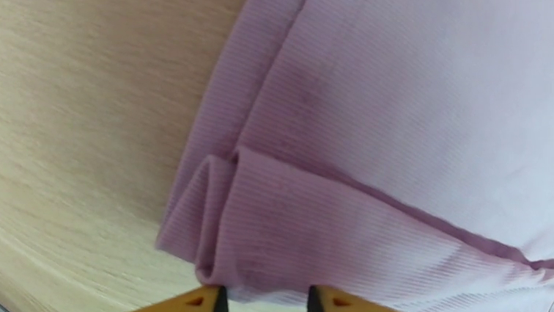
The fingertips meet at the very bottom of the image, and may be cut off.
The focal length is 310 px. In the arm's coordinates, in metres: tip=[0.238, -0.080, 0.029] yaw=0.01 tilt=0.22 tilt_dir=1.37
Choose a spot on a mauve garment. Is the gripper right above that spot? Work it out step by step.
Mauve garment: pixel (369, 154)
Where the gripper would land: (268, 266)
Offset right in the picture ≈ 0.035 m
Offset up in the picture ≈ 0.040 m
Picture right, in the arm's axes = (cos(yaw), sin(yaw)) = (cos(0.01), sin(0.01)) = (1.000, 0.010)
Picture up, in the arm's axes = (-sin(yaw), cos(yaw)) = (-0.010, 1.000)
Move = offset right · picture right + offset up · picture up = 0.035 · (1.000, 0.010) + 0.040 · (-0.010, 1.000) = (0.035, 0.040) m
Target = tip + move = (0.238, -0.080) + (0.035, 0.040) = (0.273, -0.040) m
Length of the move = √(0.035² + 0.040²) = 0.053 m
Lined up (within 0.02 m)? 0.053 ≥ 0.02, so no
